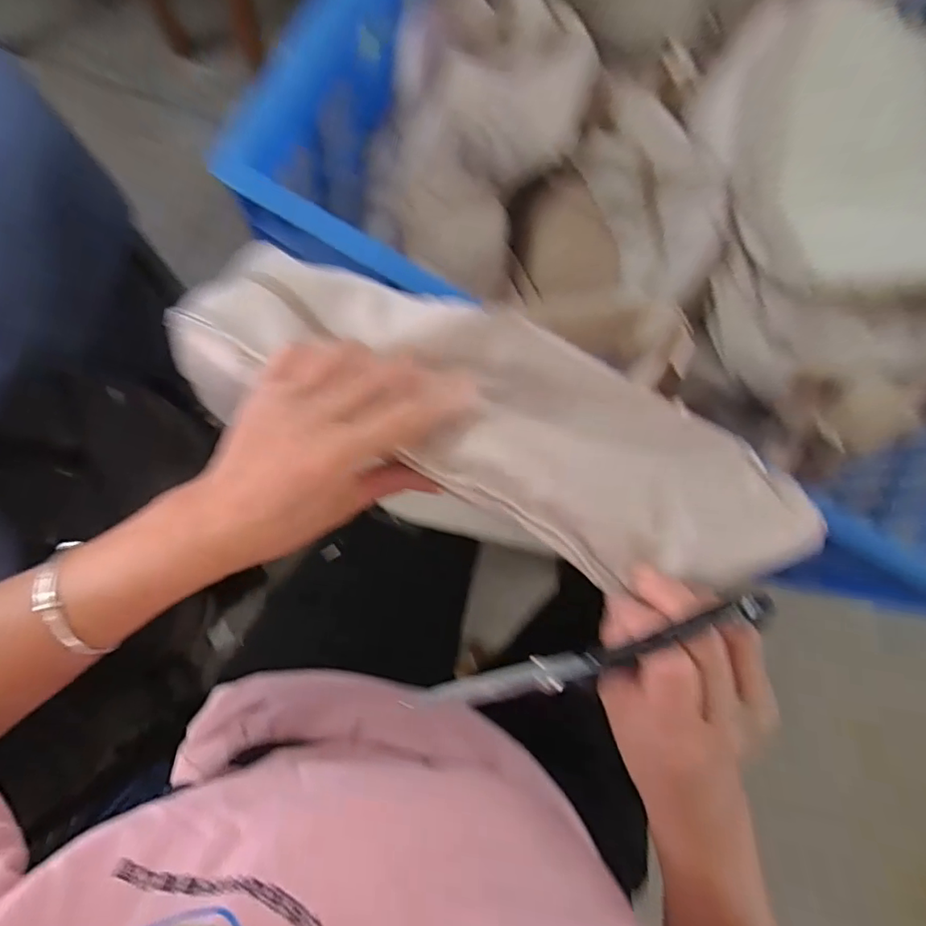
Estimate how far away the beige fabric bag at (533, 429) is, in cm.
31.2
